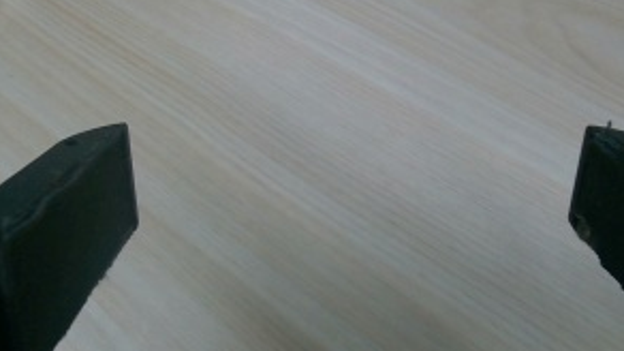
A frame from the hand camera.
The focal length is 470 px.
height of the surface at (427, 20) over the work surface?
The surface at (427, 20) is 0.0cm above the work surface.

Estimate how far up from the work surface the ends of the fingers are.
The tool tip's height over the work surface is 4.2cm.

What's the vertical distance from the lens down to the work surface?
The lens's height over the work surface is 14.2cm.

